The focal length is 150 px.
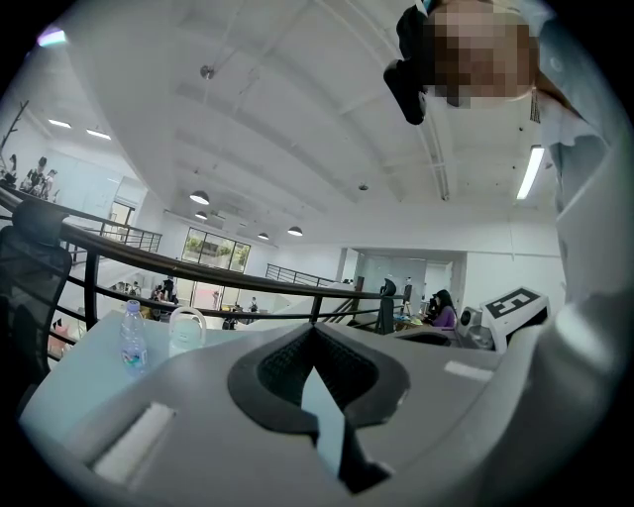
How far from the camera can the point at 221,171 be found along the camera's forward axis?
156.18 inches

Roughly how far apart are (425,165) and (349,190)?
7.703 feet

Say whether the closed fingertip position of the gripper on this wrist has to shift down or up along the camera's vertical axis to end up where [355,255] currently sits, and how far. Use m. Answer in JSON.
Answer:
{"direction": "down", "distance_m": 0.224}

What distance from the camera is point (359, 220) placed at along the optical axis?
4750mm

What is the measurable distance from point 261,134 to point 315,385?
3.880 m

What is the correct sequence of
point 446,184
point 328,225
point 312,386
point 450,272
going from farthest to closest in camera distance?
point 328,225
point 450,272
point 446,184
point 312,386

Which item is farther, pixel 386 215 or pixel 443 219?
pixel 386 215

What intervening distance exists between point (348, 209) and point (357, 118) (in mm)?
3266

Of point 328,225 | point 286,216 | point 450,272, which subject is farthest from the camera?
point 286,216

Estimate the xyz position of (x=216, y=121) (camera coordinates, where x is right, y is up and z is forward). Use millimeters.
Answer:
(-2115, 2796, 2354)

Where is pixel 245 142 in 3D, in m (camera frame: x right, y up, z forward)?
(-1.640, 2.586, 3.025)

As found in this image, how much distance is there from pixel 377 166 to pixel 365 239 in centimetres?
217.6

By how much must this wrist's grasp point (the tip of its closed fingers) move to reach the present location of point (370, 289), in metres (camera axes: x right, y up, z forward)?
(2.030, -1.408, 4.816)

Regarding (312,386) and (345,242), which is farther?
(345,242)

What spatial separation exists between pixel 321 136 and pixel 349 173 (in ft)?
4.257

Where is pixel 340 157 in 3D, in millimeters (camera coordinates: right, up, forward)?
(652, 2121, 3184)

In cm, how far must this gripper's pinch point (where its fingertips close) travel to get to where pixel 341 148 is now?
361.6

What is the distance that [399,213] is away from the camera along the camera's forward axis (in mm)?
3797

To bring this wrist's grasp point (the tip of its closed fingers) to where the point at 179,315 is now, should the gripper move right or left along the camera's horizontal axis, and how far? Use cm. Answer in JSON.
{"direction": "left", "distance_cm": 31.1}

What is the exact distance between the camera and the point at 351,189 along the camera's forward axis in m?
4.357

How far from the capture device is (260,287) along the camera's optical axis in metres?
0.837

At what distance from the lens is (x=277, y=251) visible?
21.042ft

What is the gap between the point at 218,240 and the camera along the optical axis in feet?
18.153

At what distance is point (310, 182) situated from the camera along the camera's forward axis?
14.172 ft

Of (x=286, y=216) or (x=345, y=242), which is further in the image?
(x=286, y=216)

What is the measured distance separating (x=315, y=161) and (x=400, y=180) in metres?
2.196

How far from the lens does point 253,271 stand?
5857 millimetres
